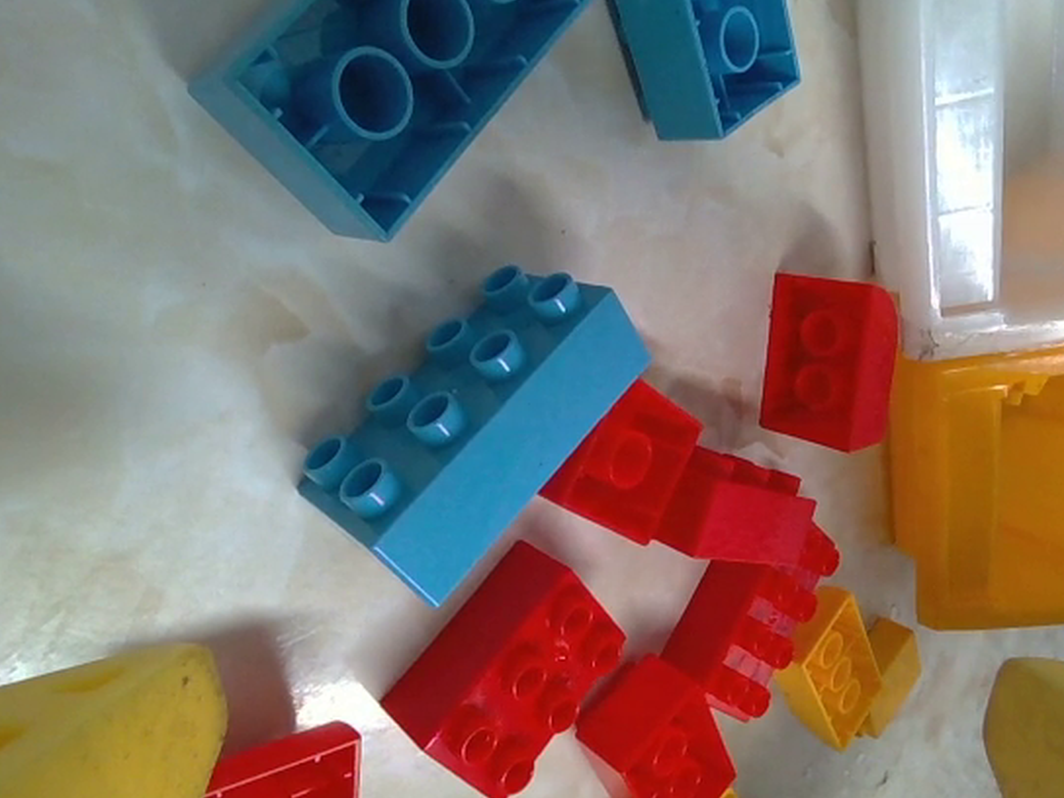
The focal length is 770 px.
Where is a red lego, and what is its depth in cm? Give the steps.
Pixel: (501, 681)
Endpoints: (439, 760), (584, 588)
Apparent span = √((584 − 439)² + (760 − 588)²) = 225 px
True span ≈ 4.6 cm
Depth = focal length × true span ÷ apparent span = 770 × 4.6 ÷ 225 = 15.7 cm
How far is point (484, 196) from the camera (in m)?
0.16
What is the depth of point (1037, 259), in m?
0.25
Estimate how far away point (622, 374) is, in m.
0.15
